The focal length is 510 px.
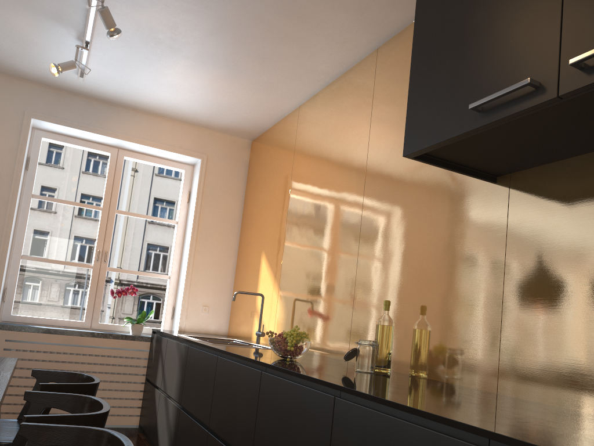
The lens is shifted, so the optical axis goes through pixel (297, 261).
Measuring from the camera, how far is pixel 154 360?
423 cm

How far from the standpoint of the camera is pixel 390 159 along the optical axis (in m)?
2.84

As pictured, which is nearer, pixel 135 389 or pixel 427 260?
pixel 427 260

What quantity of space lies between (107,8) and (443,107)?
1.99 meters

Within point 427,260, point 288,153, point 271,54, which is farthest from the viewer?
point 288,153

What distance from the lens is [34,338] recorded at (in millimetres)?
4108

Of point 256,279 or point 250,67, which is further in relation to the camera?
point 256,279

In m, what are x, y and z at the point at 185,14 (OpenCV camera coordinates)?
(-0.66, -1.45, 3.01)

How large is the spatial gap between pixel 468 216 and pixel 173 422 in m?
2.34

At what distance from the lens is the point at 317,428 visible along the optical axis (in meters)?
1.74

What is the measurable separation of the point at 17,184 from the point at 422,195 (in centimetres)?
328

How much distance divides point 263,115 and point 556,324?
3213 millimetres

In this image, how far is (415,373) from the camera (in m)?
2.39

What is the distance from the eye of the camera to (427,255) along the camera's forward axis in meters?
2.44

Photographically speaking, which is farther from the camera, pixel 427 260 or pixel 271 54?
pixel 271 54

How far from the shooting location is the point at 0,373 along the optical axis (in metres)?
2.46

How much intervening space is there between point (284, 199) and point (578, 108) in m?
2.79

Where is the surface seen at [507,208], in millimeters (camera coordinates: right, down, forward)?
(841, -211, 2051)

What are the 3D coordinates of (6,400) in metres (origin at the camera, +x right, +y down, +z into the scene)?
(-2.26, 1.08, 4.00)

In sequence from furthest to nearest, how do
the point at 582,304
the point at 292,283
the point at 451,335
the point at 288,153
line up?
1. the point at 288,153
2. the point at 292,283
3. the point at 451,335
4. the point at 582,304

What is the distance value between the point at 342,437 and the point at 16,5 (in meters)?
3.18

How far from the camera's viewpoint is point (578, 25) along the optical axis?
1325 mm

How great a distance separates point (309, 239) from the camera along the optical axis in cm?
359
